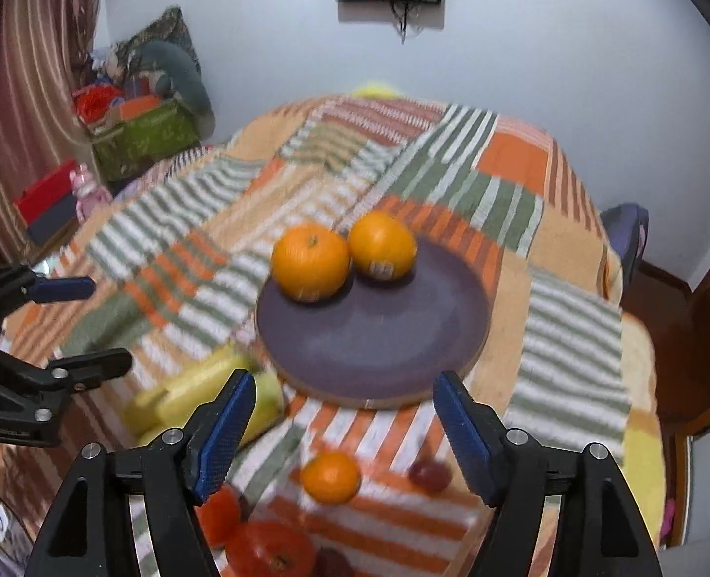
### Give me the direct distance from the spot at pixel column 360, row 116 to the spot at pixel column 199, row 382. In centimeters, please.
47.9 centimeters

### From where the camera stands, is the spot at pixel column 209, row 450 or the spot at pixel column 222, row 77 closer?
The spot at pixel column 209, row 450

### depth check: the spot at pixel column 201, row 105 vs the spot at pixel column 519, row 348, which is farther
The spot at pixel column 201, row 105

